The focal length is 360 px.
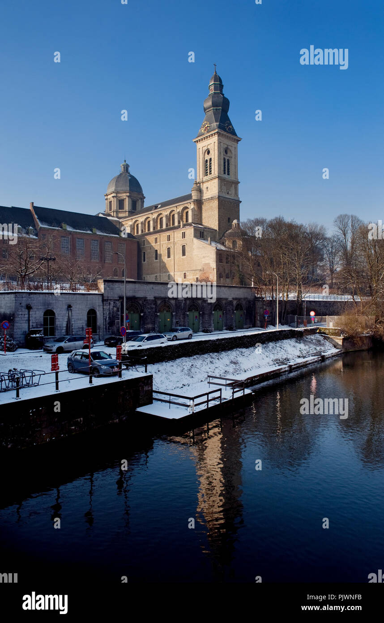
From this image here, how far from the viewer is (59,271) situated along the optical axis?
53.7 m

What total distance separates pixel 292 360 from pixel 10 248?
4828 centimetres

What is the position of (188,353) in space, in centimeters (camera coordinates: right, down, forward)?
(-28, 308, 2641)

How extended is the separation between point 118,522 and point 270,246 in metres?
51.1

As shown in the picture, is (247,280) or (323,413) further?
(247,280)

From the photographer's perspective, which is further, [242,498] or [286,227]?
[286,227]

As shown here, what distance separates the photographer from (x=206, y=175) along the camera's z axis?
242ft

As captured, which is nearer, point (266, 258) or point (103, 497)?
point (103, 497)

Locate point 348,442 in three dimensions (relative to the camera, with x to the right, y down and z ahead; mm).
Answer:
(6713, 5602, 15539)

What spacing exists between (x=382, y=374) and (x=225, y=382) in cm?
1381

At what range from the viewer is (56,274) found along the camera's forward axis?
5375cm

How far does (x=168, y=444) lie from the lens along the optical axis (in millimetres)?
15445

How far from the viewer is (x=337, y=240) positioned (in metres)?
79.7

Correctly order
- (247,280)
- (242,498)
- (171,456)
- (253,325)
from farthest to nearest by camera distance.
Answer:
(247,280) > (253,325) > (171,456) > (242,498)

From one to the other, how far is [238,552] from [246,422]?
955 centimetres

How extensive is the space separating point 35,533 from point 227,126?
77860 mm

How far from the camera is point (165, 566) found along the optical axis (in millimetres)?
8297

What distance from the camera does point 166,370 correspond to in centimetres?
2348

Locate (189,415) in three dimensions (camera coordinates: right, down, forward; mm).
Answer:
(-97, 5007, 17547)

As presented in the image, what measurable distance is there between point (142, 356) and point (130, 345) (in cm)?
523

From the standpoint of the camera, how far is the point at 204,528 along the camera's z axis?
964 centimetres

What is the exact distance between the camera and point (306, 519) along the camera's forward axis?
10047 mm

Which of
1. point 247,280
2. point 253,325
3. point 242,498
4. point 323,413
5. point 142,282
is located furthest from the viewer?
point 247,280
